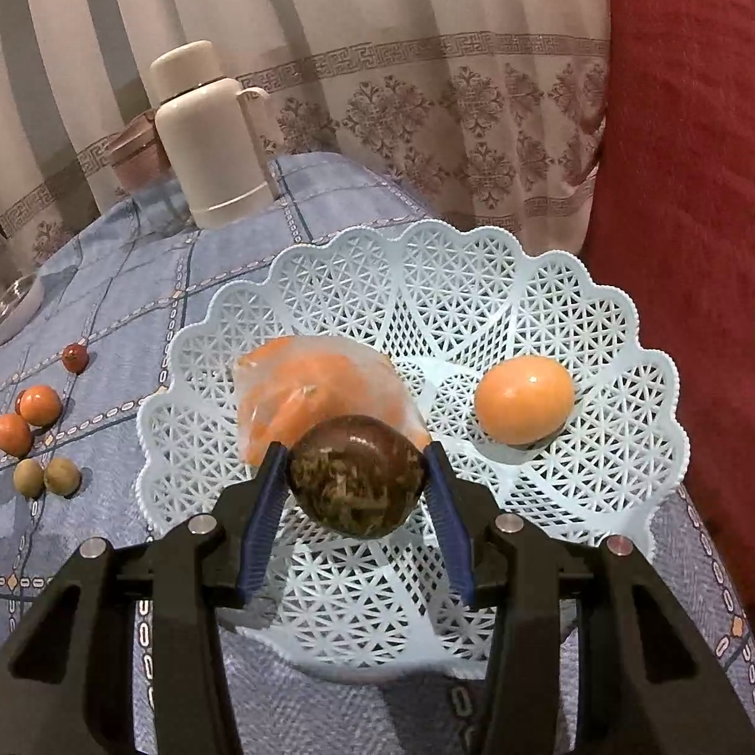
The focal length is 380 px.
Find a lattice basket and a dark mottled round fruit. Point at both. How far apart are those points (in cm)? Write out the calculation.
Lattice basket: pixel (450, 302), depth ~ 21.0 cm
Dark mottled round fruit: pixel (358, 475), depth ~ 9.9 cm
Difference across the image ~ 8.3 cm
Depth difference = 21.0 - 9.9 = 11.1 cm
Straight-line distance = sqrt(difference across the image**2 + depth difference**2) = sqrt(8.3**2 + 11.1**2) = 13.9 cm
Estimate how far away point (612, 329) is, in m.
0.138
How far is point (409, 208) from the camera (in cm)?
36.5
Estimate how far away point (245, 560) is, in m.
0.068
